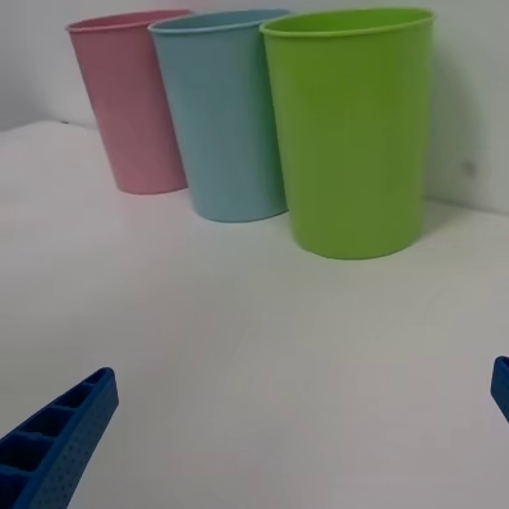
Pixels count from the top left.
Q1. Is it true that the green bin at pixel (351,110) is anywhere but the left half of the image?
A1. yes

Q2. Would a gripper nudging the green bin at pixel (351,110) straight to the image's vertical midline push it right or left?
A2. left

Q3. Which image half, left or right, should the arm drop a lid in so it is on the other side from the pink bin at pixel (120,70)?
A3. right

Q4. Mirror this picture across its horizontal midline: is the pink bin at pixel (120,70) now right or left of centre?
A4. left

